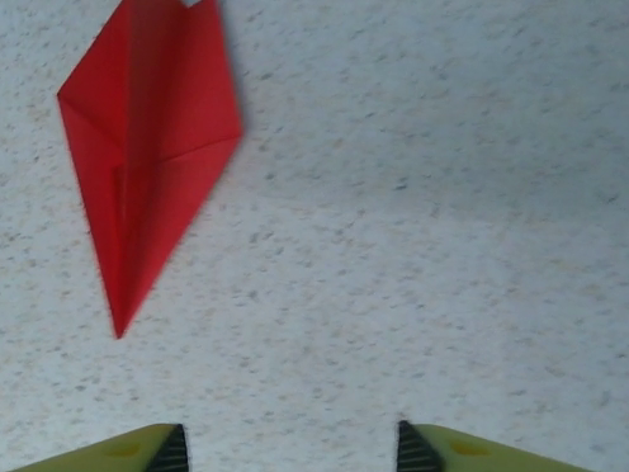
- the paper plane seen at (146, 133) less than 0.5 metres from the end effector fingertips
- Yes.
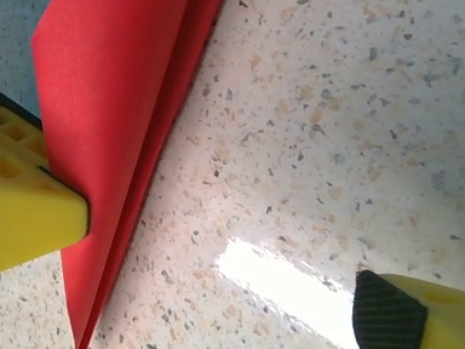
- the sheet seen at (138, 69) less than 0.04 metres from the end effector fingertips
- No.
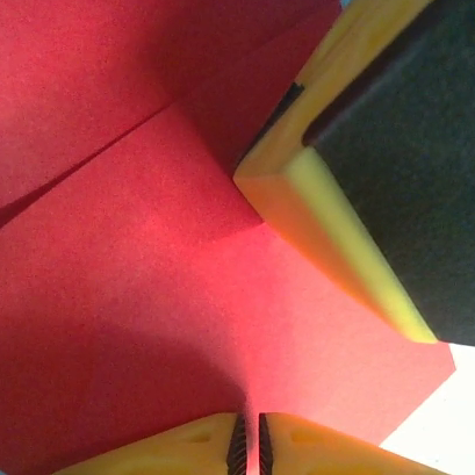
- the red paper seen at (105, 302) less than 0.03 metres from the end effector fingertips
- No.
